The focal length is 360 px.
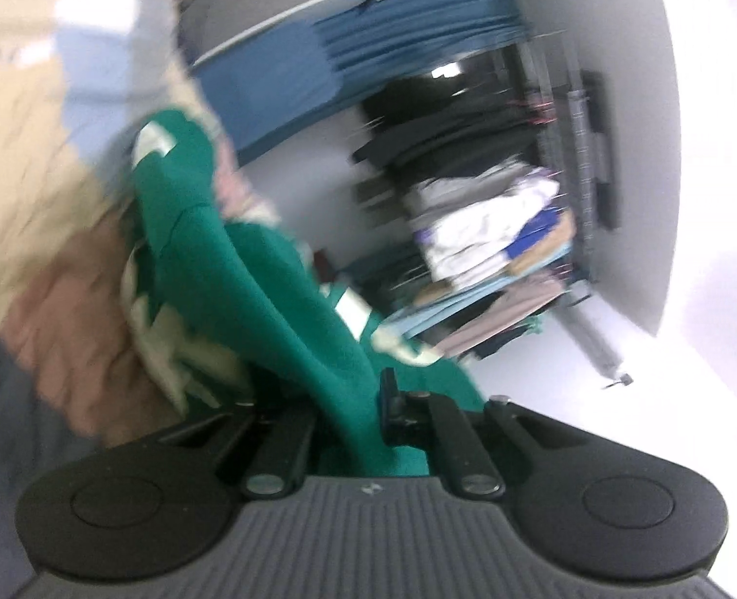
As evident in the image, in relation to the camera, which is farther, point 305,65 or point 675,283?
point 675,283

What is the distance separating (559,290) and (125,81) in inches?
94.14

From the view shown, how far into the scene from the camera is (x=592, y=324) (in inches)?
99.01

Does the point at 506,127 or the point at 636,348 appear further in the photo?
the point at 636,348

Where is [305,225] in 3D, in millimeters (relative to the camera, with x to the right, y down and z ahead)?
(-489, -575, 2757)

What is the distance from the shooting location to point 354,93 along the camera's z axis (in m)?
2.204

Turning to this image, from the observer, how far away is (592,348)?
7.881ft

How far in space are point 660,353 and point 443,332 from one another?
1777mm

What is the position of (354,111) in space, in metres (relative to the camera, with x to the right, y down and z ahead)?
(-0.100, -1.337, 2.335)

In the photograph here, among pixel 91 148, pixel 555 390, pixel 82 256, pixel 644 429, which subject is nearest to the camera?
pixel 82 256

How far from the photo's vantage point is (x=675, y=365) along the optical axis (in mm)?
1974

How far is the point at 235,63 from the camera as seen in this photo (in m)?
1.158

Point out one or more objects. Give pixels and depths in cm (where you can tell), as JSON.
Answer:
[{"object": "green garment", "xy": [258, 278]}, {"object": "blue curtain", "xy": [399, 35], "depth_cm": 198.8}]

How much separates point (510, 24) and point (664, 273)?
2.146m

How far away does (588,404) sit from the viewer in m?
2.126

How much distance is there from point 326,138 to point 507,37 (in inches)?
62.30

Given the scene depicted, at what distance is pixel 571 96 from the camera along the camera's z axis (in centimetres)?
159.4

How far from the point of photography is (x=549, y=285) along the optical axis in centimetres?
213.7
